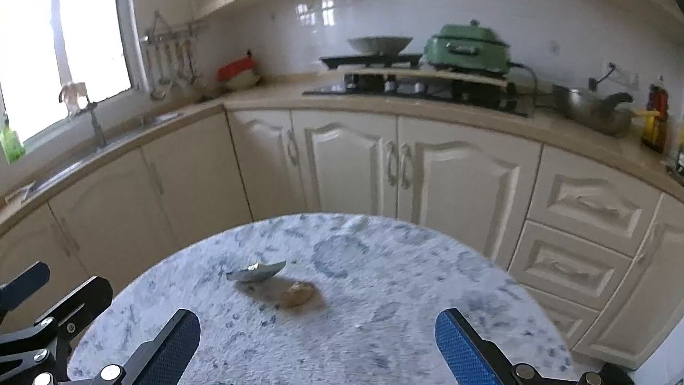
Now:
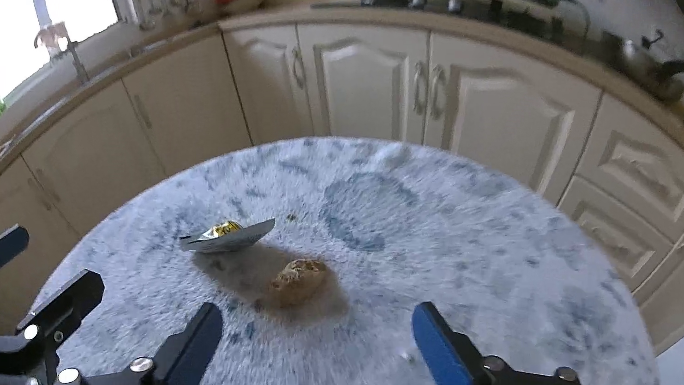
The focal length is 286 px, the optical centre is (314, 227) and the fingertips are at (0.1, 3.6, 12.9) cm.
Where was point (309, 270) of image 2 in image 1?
[305, 286]
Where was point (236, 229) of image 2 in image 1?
[262, 266]
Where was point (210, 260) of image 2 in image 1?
[246, 286]
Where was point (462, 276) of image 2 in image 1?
[392, 288]
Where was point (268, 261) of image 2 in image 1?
[282, 285]
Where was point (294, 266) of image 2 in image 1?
[297, 284]
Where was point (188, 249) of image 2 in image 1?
[232, 280]
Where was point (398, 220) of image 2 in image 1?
[356, 261]
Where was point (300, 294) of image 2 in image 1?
[301, 298]
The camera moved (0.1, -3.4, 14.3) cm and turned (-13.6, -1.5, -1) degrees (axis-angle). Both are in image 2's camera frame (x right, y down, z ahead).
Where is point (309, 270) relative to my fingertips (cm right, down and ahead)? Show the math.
Same point in image 1: (305, 286)
Lens distortion: small
Corrected for the turn = (305, 286) rotated by (13.6, 1.5, 1) degrees = (312, 217)
Disparity in y = 217 - 270 = -53 px
Pixels from centre = 217 - 227 = -10 px
Depth = (focal length * move down - pixels from centre * move ahead) / disparity = (286 * (-3.4) - (-10) * 14.3) / (-53) = (-972.4 - (-143)) / (-53) = -829.4 / (-53) = 15.6 cm
Right of the camera = (x - centre x) * depth / focal length = (309 - 314) * 15.6 / 286 = -0.3 cm
Down from the camera = (y - centre y) * depth / focal length = (270 - 227) * 15.6 / 286 = 2.3 cm
Offset = (right, down, depth) - fingertips = (-0.3, 2.3, 15.6) - (0.1, 3.6, 12.9) = (-0.4, -1.3, 2.7) cm
Between the fingers? no
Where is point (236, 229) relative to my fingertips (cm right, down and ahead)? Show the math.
Same point in image 1: (262, 266)
Lens distortion: small
Corrected for the turn = (262, 266) rotated by (13.6, 1.5, 1) degrees = (270, 197)
Disparity in x = 270 - 236 = 34 px
Pixels from centre = 270 - 314 = -44 px
Depth = (focal length * move right - pixels from centre * move ahead) / disparity = (286 * 0.1 - (-44) * 14.3) / 34 = (28.6 - (-629.2)) / 34 = 657.8 / 34 = 19.3 cm
Right of the camera = (x - centre x) * depth / focal length = (236 - 314) * 19.3 / 286 = -5.3 cm
Down from the camera = (y - centre y) * depth / focal length = (229 - 227) * 19.3 / 286 = 0.1 cm
Offset = (right, down, depth) - fingertips = (-5.3, 0.1, 19.3) - (0.1, 3.6, 12.9) = (-5.4, -3.5, 6.4) cm
Between the fingers? no
